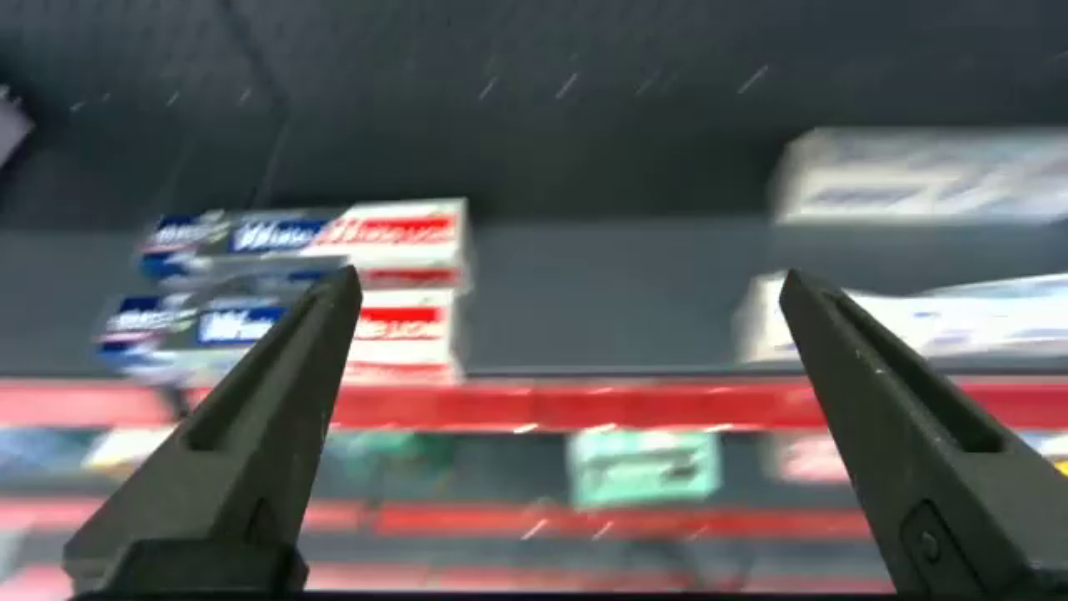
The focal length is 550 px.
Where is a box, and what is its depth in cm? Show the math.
Location: (861, 176)
Edge pixels: (921, 129), (921, 222)
Span in the image = 222 - 129 = 93 px
True span ≈ 6.6 cm
Depth = focal length * true span / span in the image = 550 * 6.6 / 93 = 39.0 cm
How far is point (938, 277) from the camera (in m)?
0.382
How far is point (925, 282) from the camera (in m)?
0.381
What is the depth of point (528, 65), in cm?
48.0
